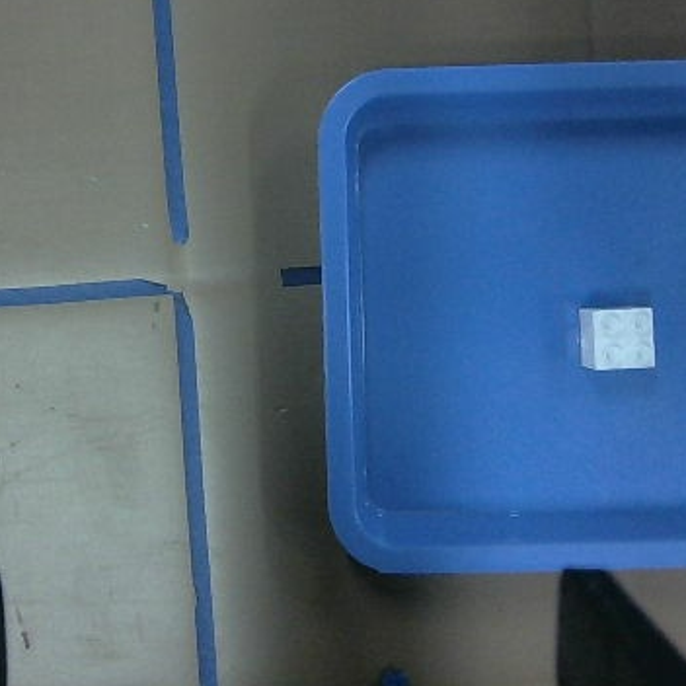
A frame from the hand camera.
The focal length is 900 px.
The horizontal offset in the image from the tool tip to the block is 19.8 cm right.
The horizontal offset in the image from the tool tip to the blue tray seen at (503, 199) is 14.5 cm right.
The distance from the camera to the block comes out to 48.2 cm.
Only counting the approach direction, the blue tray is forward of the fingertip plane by 35.2 cm.
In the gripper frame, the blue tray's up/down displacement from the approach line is 5.0 cm up.
